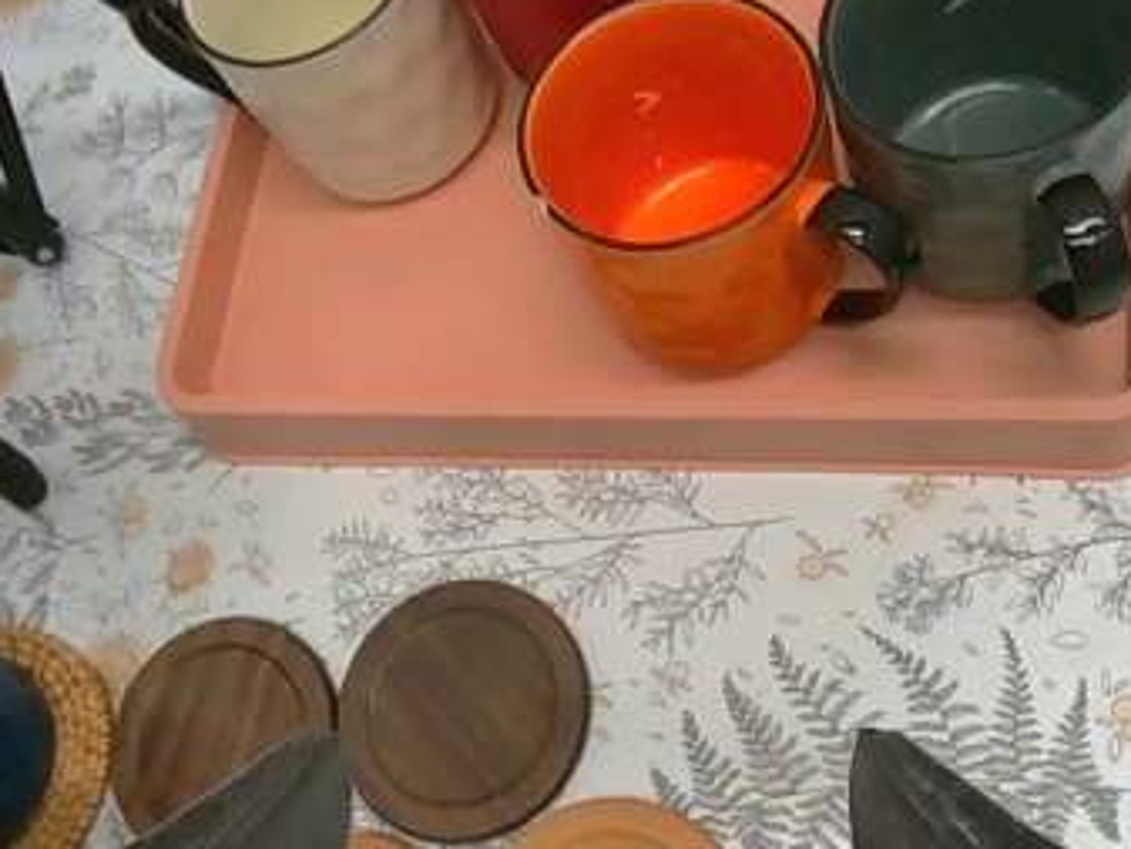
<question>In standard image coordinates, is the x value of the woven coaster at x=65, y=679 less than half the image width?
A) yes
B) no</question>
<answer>A) yes</answer>
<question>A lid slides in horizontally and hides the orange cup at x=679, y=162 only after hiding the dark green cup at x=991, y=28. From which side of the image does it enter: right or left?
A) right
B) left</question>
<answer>A) right</answer>
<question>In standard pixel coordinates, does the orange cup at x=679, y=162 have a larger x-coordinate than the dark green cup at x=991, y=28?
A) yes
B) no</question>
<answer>B) no</answer>
